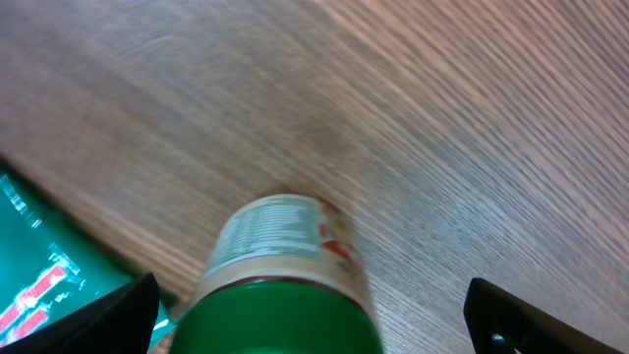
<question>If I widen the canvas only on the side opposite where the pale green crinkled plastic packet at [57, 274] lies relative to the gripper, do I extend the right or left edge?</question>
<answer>right</answer>
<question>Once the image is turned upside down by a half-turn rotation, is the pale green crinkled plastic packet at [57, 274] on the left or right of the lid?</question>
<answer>right</answer>
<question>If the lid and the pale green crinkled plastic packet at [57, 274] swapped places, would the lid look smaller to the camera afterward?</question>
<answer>yes</answer>
